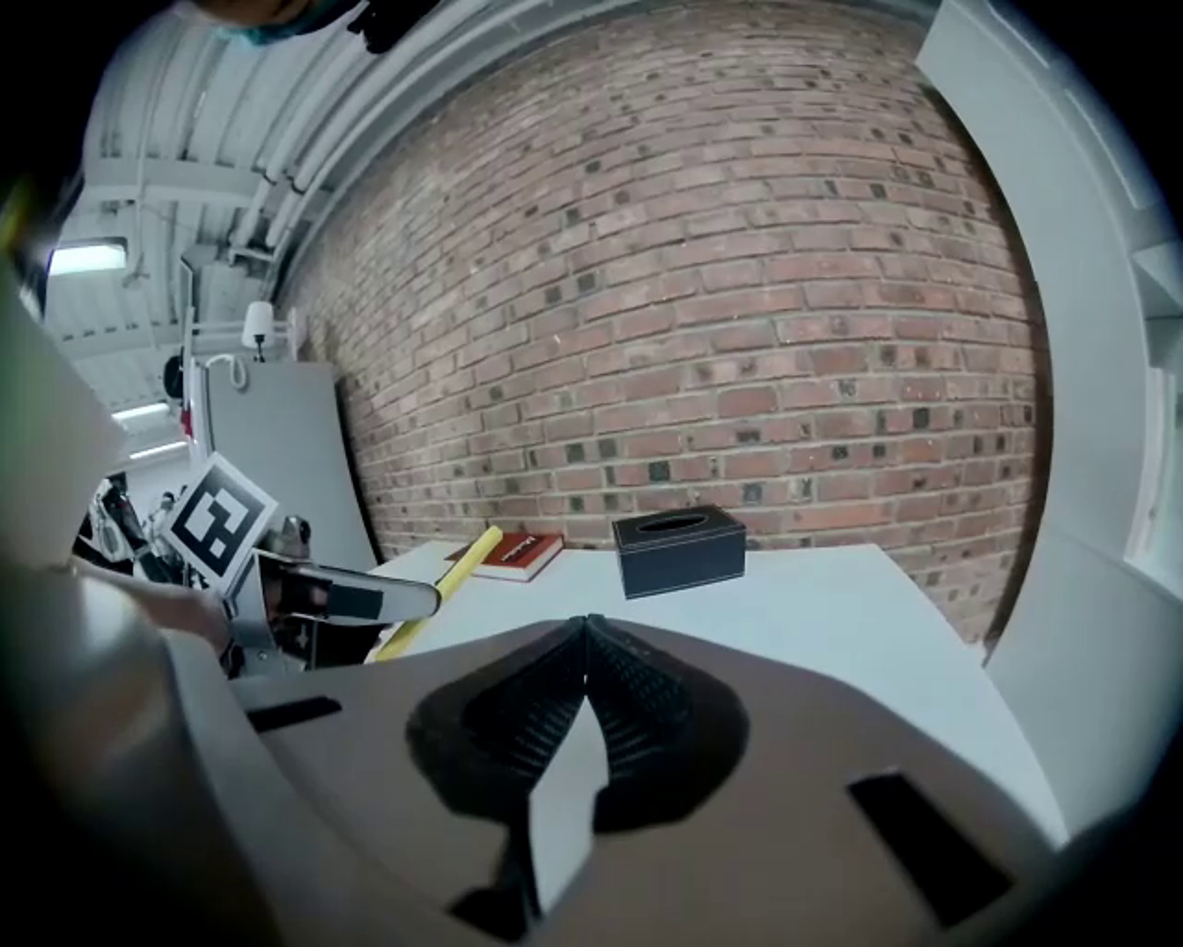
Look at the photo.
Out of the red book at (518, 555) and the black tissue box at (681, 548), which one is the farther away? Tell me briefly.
The red book, by depth.
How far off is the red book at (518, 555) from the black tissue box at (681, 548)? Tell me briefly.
About 34.2cm.
